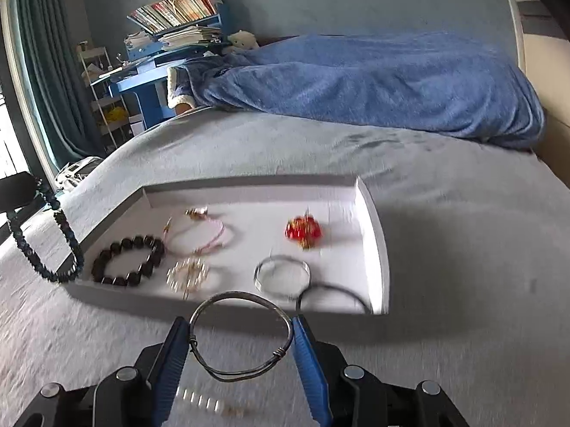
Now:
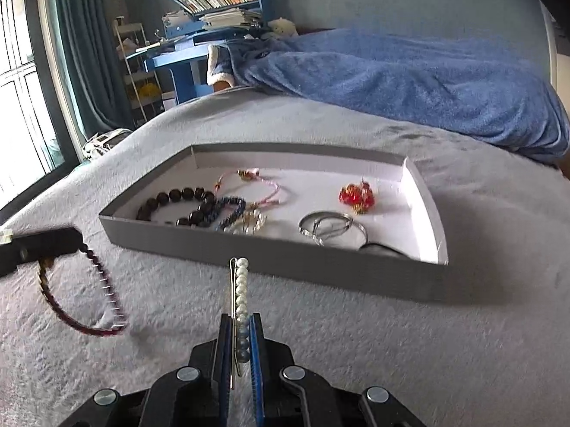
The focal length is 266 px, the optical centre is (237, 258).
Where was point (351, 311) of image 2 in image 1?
[288, 362]
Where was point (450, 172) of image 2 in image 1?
[413, 181]
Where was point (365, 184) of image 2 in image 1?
[309, 218]
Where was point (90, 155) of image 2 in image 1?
[63, 186]
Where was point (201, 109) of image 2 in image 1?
[161, 137]
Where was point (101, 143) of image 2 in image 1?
[72, 173]
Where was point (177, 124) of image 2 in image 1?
[136, 157]
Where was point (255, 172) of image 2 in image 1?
[203, 211]
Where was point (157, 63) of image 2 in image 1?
[121, 88]
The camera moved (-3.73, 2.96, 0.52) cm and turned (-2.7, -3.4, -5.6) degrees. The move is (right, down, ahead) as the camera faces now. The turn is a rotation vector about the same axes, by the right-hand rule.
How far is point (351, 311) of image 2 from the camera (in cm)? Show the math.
In image 1: (288, 362)
Lens distortion: too large to triangulate
Estimated depth ≈ 15.8 cm
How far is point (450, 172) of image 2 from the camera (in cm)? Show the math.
In image 1: (413, 181)
Lens distortion: too large to triangulate
Estimated depth ≈ 29.8 cm
